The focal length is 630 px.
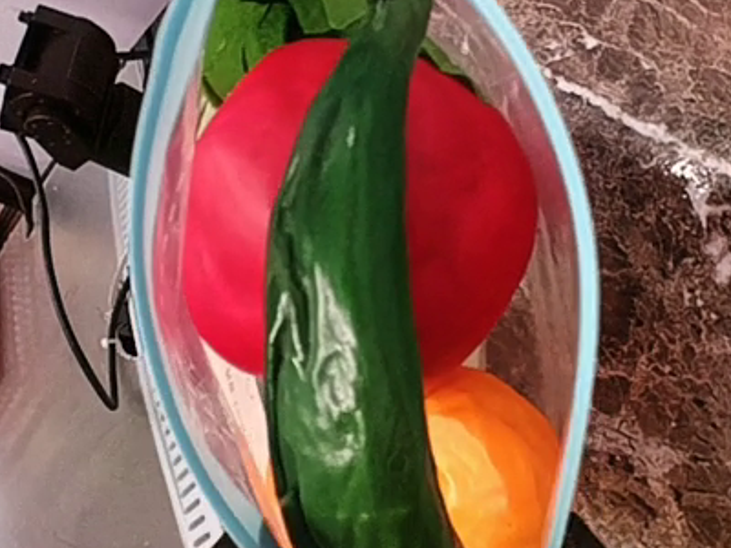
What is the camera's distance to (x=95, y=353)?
46.6 centimetres

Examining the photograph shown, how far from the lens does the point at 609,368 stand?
22.3 centimetres

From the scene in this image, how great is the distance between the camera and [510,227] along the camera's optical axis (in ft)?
0.36

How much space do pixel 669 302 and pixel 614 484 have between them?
0.07m

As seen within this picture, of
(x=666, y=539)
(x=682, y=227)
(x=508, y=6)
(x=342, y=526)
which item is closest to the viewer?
(x=342, y=526)

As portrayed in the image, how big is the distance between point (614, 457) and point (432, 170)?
6.27 inches

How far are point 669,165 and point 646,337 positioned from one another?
0.228ft

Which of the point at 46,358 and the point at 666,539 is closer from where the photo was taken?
the point at 666,539

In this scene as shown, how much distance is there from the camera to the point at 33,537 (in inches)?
18.59

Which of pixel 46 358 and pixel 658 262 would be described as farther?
pixel 46 358

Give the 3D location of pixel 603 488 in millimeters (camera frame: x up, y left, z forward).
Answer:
(-81, -87, 211)

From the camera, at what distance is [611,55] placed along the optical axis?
0.25 meters

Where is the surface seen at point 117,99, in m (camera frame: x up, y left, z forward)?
(0.121, 0.178, 0.410)

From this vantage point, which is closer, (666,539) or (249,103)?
(249,103)

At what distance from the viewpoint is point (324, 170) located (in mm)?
74

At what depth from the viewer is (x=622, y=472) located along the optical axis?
20.9 centimetres

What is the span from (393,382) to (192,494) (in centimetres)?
32.0

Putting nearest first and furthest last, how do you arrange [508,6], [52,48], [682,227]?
[682,227] → [508,6] → [52,48]

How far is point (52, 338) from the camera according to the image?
0.53 metres

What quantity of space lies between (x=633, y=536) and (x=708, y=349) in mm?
73

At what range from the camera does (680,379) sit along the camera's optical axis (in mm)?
204

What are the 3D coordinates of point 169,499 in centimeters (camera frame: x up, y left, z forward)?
(-14.1, 12.3, 36.2)
